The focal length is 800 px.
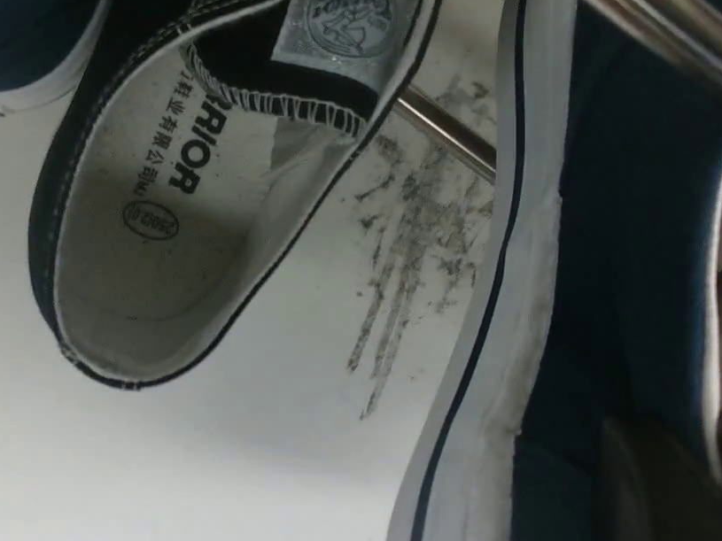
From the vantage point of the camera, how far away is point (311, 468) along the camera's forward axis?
345 millimetres

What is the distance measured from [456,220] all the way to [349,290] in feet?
0.18

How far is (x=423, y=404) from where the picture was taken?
0.35 metres

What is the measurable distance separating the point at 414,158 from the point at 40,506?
0.21 m

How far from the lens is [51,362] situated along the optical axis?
1.086 ft

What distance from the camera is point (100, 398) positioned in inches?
13.11

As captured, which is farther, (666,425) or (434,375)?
(434,375)

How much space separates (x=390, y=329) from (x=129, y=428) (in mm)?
118

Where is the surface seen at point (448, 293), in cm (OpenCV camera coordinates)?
(3.9, 1.0, 35.4)

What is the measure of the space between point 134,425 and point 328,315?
93 mm

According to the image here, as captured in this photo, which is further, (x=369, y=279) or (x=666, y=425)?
(x=369, y=279)

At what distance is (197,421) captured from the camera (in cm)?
33.9

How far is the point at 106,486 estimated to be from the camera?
33.3 centimetres

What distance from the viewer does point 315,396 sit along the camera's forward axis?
1.134 feet

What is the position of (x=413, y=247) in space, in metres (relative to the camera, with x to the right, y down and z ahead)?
(0.023, -0.010, 0.351)

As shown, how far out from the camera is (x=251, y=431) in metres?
0.34
